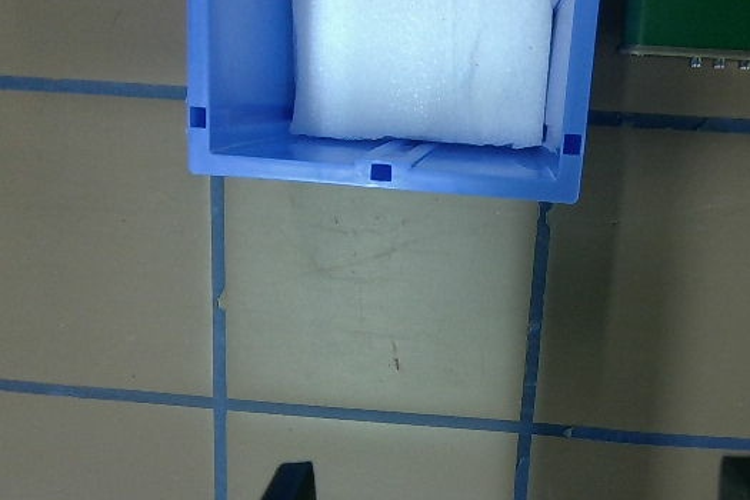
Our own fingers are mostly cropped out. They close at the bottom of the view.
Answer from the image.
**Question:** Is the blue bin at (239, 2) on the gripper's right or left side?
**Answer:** left

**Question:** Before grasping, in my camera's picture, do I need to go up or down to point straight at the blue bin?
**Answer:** up

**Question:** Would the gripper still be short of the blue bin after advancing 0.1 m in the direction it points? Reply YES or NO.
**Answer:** YES

